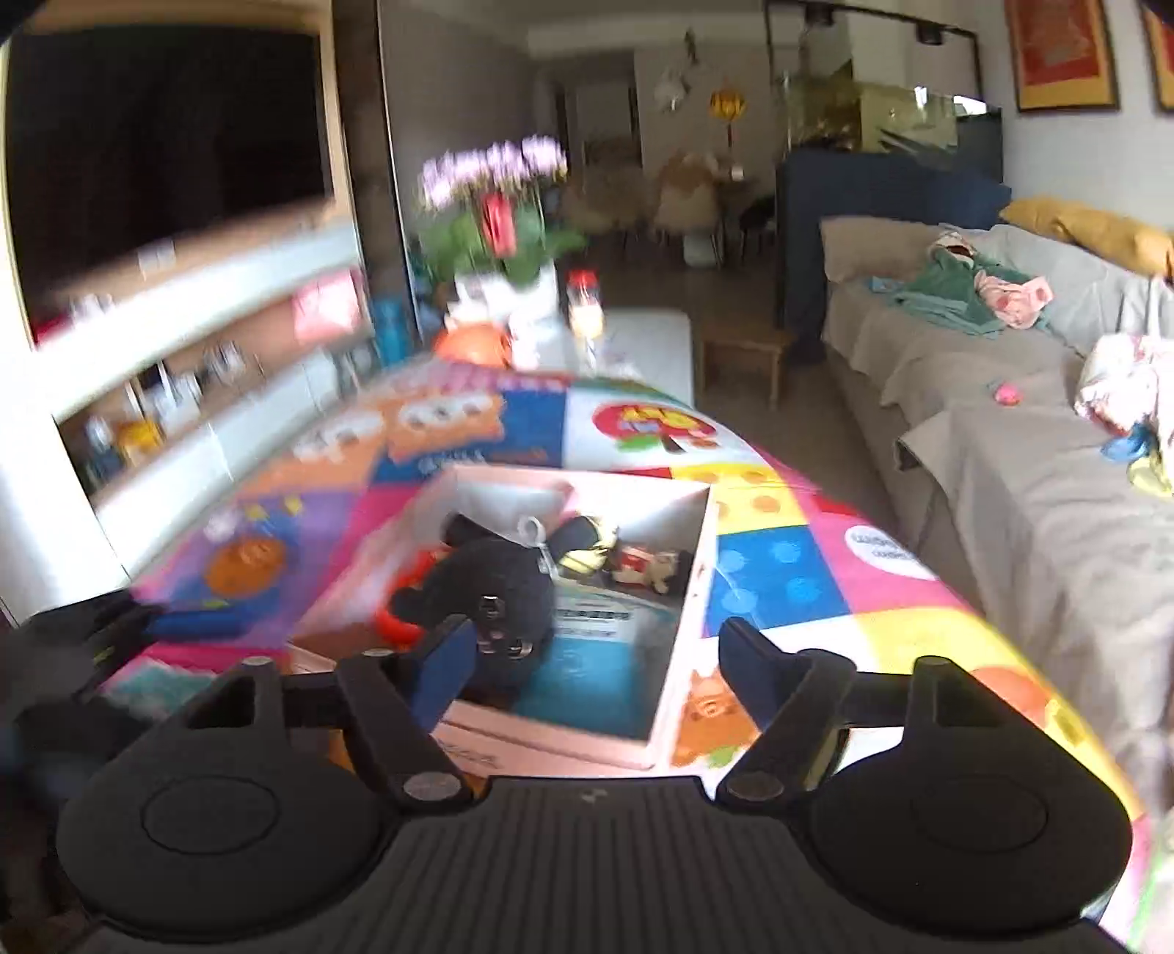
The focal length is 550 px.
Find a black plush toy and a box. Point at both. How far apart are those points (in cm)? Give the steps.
Black plush toy: at (495, 581), depth ≈ 25.8 cm
Box: at (601, 704), depth ≈ 24.2 cm
Difference in the image plane ≈ 7.5 cm
Depth difference = 25.8 - 24.2 = 1.6 cm
Straight-line distance = sqrt(difference in the image plane^2 + depth difference^2) = sqrt(7.5^2 + 1.6^2) = 7.7 cm
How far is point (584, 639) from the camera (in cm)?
27.2
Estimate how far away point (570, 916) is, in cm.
3.7
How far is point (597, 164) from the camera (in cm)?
473.5
